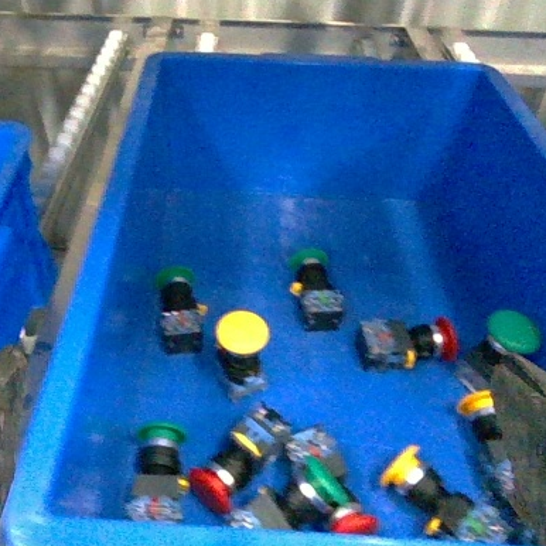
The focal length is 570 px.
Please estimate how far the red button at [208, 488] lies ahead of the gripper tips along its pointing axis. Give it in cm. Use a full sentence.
Along the gripper's pointing direction, the red button at [208, 488] lies ahead of the fingertips by 15.7 centimeters.
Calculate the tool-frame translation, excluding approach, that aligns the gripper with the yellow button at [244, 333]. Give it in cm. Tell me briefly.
You'd move 2.5 centimeters right and 20.6 centimeters down.
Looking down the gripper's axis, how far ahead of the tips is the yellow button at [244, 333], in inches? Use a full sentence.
The fingertips would draw level with the yellow button at [244, 333] after a forward move of 10.3 inches.
